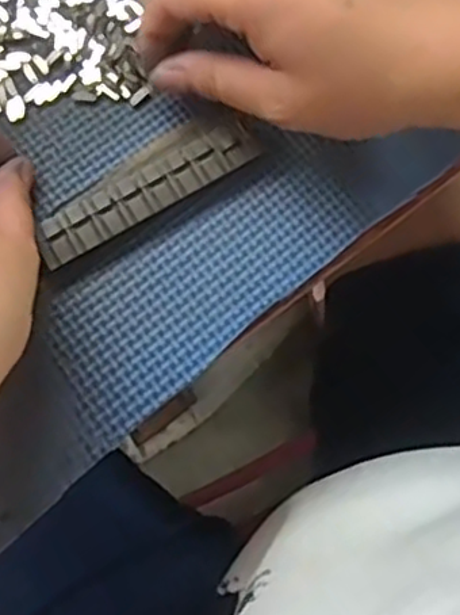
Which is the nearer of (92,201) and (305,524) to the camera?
(92,201)

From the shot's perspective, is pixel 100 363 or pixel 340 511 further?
pixel 340 511

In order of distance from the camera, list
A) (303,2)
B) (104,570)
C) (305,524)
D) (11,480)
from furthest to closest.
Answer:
(104,570) > (305,524) > (11,480) > (303,2)

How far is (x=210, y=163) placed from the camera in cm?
32.0

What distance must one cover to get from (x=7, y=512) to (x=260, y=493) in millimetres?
770

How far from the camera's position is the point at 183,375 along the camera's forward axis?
0.32 meters

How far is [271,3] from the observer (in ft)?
0.88

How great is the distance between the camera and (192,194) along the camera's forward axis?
31.8 cm

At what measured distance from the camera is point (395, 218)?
35.8cm

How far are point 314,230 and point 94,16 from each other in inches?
5.23

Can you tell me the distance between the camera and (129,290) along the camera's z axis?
317mm

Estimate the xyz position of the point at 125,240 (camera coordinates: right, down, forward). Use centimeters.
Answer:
(-4.2, -2.7, 31.8)

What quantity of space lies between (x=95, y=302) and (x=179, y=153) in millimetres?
68

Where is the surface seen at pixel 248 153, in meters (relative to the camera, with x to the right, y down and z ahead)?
(0.008, -0.062, 0.323)

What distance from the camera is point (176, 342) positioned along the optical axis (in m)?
0.32

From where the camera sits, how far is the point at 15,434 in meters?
0.30

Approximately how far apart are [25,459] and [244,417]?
80.8 cm

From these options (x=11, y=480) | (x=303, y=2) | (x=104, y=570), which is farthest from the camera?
(x=104, y=570)

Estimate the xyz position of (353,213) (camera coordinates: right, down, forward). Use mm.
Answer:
(51, -39, 336)

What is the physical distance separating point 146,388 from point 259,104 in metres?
0.12

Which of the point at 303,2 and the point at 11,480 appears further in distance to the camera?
the point at 11,480

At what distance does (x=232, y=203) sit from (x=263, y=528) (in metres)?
0.17

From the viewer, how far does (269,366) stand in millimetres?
1091
